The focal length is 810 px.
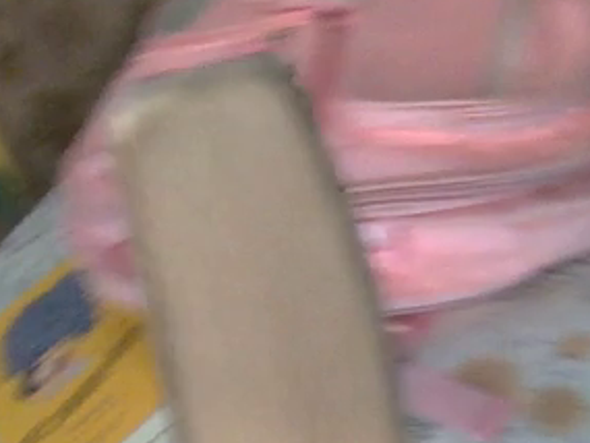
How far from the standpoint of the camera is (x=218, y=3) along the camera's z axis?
0.589 metres

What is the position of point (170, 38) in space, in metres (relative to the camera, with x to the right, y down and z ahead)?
(-0.084, -0.124, 0.569)

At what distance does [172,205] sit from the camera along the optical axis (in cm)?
4.8

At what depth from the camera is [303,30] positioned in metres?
0.503

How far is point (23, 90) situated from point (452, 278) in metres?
0.539

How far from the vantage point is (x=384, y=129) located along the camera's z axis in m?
0.418

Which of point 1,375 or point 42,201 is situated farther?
point 42,201

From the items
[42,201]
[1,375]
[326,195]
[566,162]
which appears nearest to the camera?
[326,195]

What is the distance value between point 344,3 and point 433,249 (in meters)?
0.187

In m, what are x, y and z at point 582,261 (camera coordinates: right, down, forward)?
(0.158, 0.022, 0.438)

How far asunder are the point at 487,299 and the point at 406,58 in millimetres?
139

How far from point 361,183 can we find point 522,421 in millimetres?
147

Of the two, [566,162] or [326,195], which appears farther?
[566,162]

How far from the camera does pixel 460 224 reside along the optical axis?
0.412 metres

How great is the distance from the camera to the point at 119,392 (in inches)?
20.39

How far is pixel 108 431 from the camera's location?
0.501 m

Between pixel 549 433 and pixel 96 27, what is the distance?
64.5 centimetres

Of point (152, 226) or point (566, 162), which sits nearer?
point (152, 226)

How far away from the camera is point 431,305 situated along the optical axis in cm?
43.7

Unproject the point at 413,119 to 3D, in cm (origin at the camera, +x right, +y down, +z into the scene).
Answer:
(5.9, -5.0, 40.8)

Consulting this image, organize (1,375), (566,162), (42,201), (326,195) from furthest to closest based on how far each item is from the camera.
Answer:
(42,201)
(1,375)
(566,162)
(326,195)

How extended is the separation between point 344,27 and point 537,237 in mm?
178

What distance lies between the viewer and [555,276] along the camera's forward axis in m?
0.439
